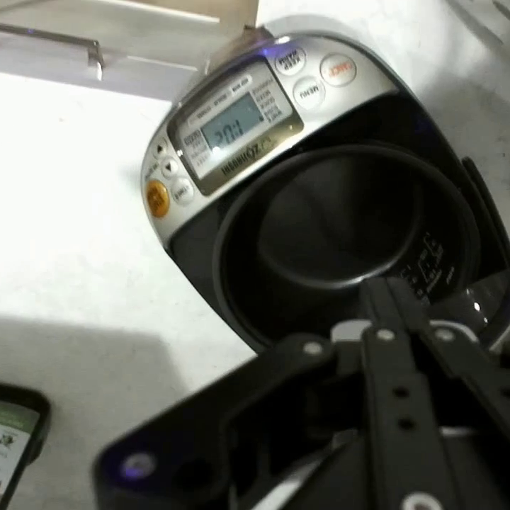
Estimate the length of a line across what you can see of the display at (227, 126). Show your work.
True size ≈ 4.2 cm
Edge pixels: (206, 142), (256, 105)
Size in the image = √((256 − 206)² + (142 − 105)²) = 62 px
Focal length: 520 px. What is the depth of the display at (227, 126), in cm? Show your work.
Distance from the camera = focal length × true size / size in the image = 520 × 4.2 / 62 = 35.2 cm
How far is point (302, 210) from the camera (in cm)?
50.5
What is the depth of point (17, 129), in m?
0.513
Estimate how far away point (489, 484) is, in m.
0.084
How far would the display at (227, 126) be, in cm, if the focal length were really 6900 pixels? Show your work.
Distance from the camera = focal length × true size / size in the image = 6900 × 4.2 / 62 = 467.4 cm
